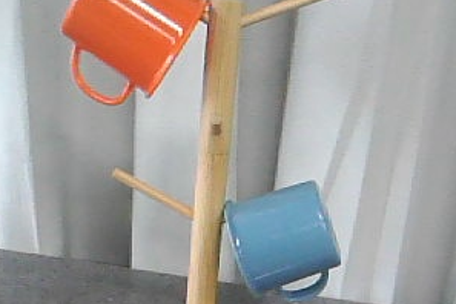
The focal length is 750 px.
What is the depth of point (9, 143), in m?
0.70
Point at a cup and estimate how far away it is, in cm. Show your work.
Position in the image: (131, 17)
Edge pixels: (73, 0), (171, 63)
Apparent size = sqrt((171 - 73)**2 + (63 - 0)**2) = 117 px
Real size ~ 6.9 cm
Depth = focal length * real size / apparent size = 750 * 6.9 / 117 = 44.2 cm
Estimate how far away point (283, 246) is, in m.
0.53
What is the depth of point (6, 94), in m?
0.67
